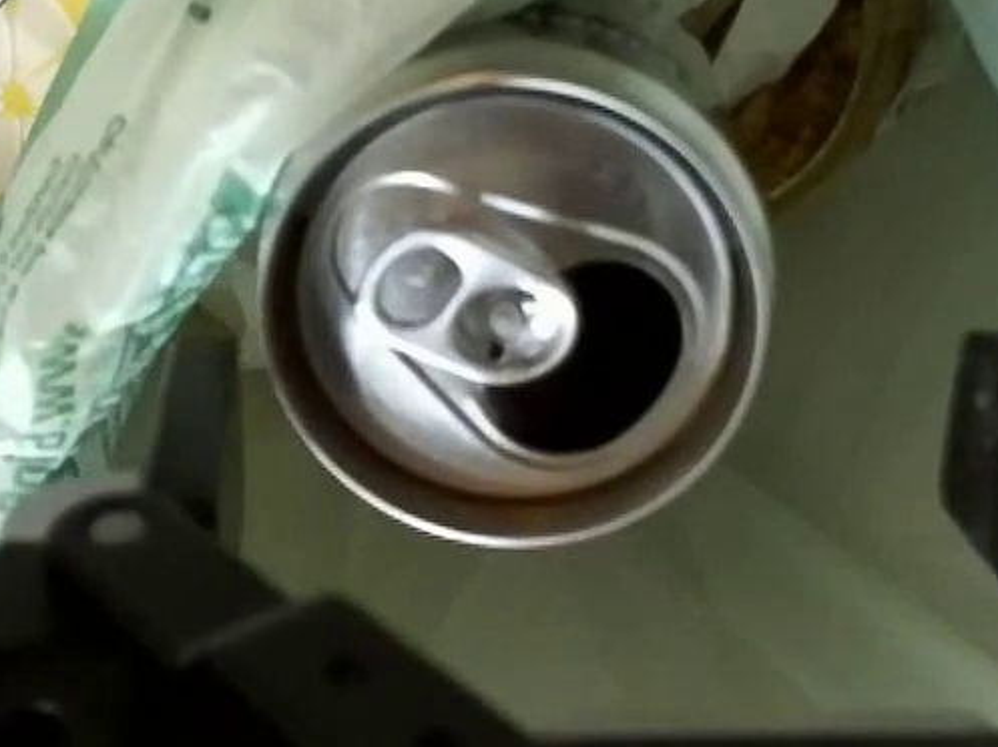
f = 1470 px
Query: Looking at the can @ <513, 247>, how wide is it?
a) 3.7 cm
b) 5.3 cm
c) 7.8 cm
d) 2.5 cm
Result: b) 5.3 cm
Query: What depth would a depth sensor at the camera report for the can @ <513, 247>?
a) 3.7 cm
b) 15.0 cm
c) 30.4 cm
d) 7.4 cm
Result: b) 15.0 cm
